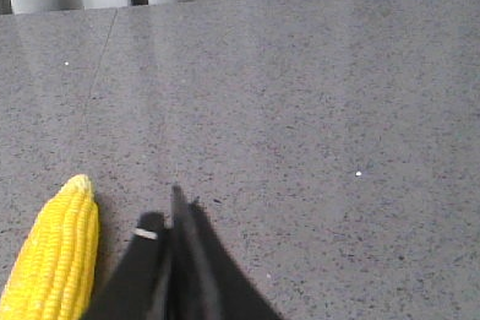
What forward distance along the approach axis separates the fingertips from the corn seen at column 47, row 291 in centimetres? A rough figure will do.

17 cm.

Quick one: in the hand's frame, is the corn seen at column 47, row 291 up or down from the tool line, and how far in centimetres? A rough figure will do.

15 cm down.

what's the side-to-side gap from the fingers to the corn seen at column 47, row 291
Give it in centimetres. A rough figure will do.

7 cm to the left.

